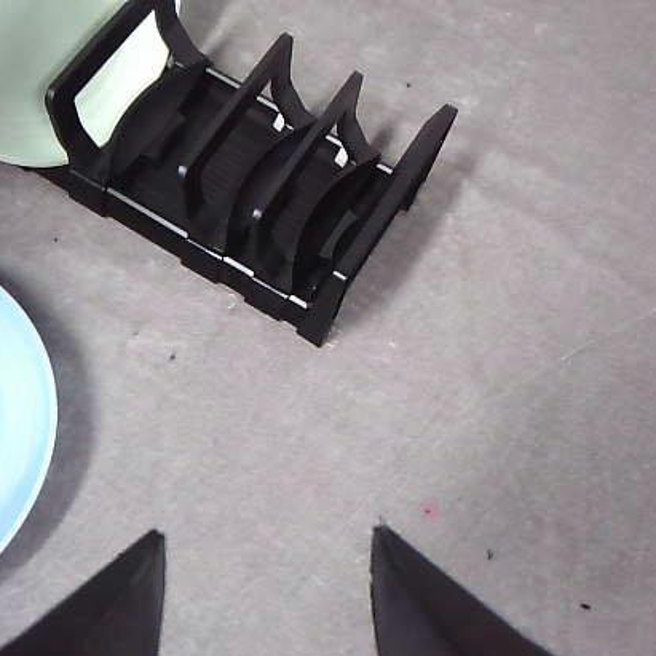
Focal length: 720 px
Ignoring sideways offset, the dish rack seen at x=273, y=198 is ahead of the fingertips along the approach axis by 26 cm.
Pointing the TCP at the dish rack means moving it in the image up.
